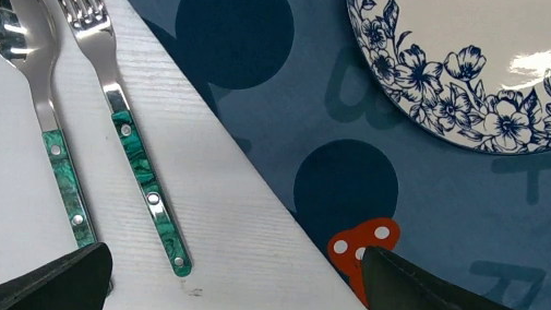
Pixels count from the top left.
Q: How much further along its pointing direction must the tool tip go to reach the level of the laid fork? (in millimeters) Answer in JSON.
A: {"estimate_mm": 170}
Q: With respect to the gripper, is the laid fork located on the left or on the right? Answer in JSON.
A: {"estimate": "left"}
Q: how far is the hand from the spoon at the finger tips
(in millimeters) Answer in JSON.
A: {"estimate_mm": 195}
